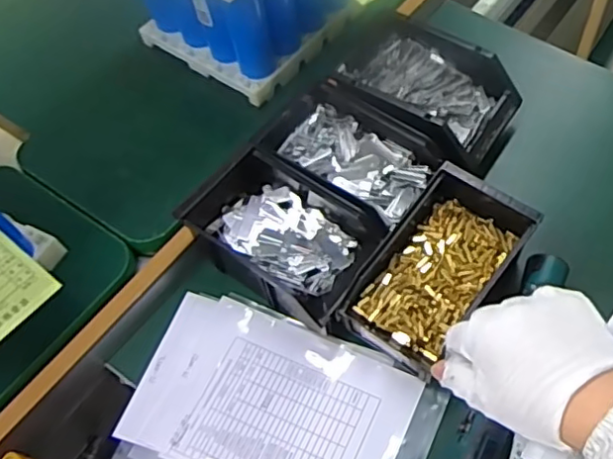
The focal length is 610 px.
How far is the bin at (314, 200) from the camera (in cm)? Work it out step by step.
Edges: (208, 180), (354, 282)
Real size ≈ 17.0 cm
Apparent size = sqrt((354 - 208)^2 + (282 - 180)^2) = 178 px
Depth = focal length * real size / apparent size = 610 * 17.0 / 178 = 58.3 cm
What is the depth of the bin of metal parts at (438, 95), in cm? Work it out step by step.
Edges: (359, 35), (502, 136)
Real size ≈ 19.3 cm
Apparent size = sqrt((502 - 359)^2 + (136 - 35)^2) = 175 px
Depth = focal length * real size / apparent size = 610 * 19.3 / 175 = 67.3 cm
